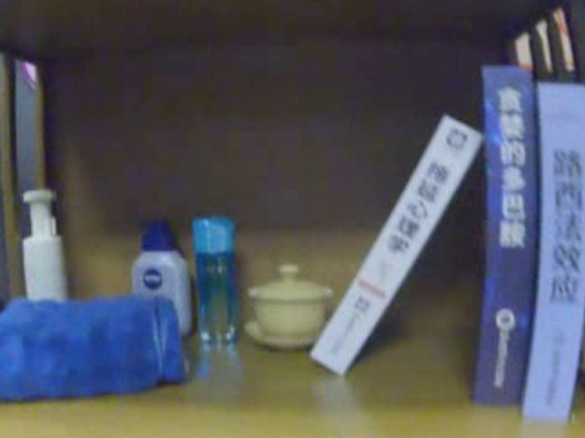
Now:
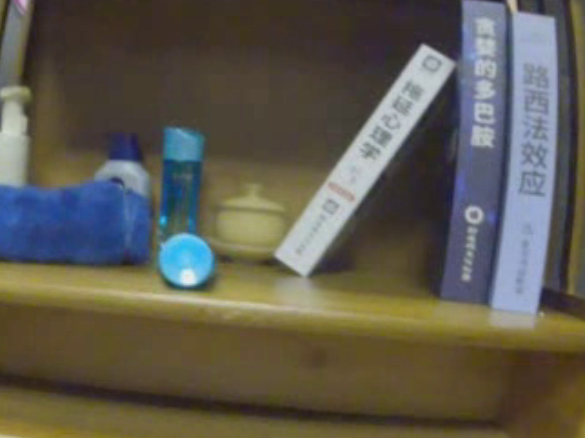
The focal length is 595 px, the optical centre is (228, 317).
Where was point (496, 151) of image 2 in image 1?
[527, 251]
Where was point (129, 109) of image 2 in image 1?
[157, 180]
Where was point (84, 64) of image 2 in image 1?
[104, 137]
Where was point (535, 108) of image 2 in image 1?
[566, 202]
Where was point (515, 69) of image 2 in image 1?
[544, 155]
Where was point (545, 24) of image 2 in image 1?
[576, 95]
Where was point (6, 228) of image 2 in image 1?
[42, 374]
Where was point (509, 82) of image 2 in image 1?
[538, 170]
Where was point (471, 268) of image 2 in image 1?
[503, 374]
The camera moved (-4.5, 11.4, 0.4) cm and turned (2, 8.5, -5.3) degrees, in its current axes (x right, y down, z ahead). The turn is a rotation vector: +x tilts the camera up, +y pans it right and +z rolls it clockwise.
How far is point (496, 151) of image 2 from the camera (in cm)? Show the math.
In image 1: (527, 251)
Lens distortion: too large to triangulate
Depth ≈ 38.4 cm
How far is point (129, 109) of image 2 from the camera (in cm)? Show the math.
In image 1: (157, 180)
Lens distortion: too large to triangulate
Depth ≈ 62.6 cm
